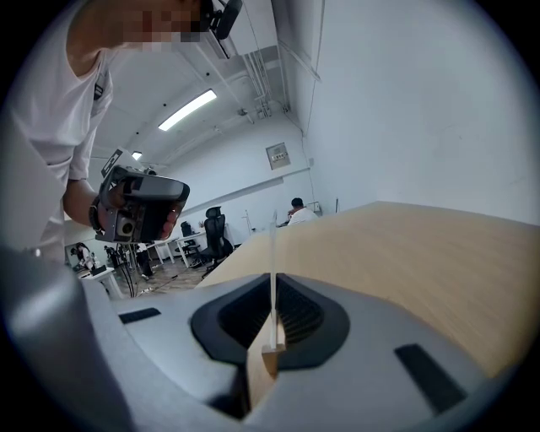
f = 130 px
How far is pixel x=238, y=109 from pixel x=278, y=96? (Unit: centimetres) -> 93 centimeters
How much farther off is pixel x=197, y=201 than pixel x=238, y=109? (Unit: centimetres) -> 91 centimeters
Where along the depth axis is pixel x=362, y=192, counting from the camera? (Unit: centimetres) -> 99 centimeters
